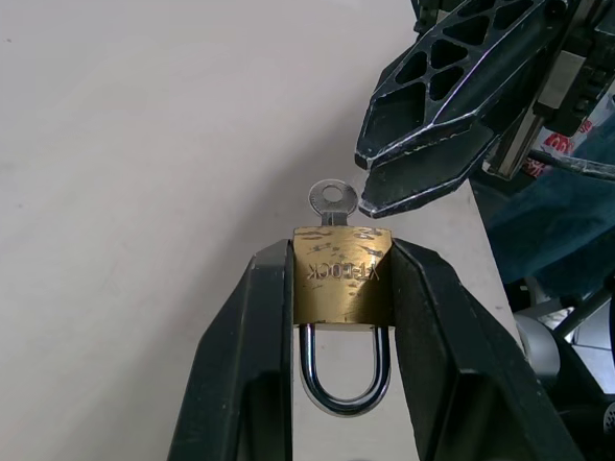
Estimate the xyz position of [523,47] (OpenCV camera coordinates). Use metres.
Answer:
(0.056, -0.047, 0.105)

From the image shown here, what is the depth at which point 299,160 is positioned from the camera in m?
0.282

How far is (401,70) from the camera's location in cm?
10.4

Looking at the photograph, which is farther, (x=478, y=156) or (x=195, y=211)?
(x=195, y=211)

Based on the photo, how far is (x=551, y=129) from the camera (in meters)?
0.132

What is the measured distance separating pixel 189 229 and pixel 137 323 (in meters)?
0.059

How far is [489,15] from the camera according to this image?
10.5cm

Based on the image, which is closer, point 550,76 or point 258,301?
point 258,301

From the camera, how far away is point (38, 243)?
8.09 inches

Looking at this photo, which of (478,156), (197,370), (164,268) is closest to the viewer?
(197,370)

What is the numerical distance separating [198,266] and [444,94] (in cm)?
16.2

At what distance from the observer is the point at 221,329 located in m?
0.068

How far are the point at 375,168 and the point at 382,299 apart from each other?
1.28 inches

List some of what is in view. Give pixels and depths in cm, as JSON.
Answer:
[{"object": "brass padlock", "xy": [341, 274], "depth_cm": 9.1}, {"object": "key", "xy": [333, 199], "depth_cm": 10.5}]

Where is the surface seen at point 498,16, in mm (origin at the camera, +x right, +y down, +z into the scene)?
(49, -56, 105)

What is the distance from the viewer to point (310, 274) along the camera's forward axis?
0.092 m

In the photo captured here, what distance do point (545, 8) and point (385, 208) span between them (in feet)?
0.225

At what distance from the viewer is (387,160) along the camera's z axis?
9.8cm
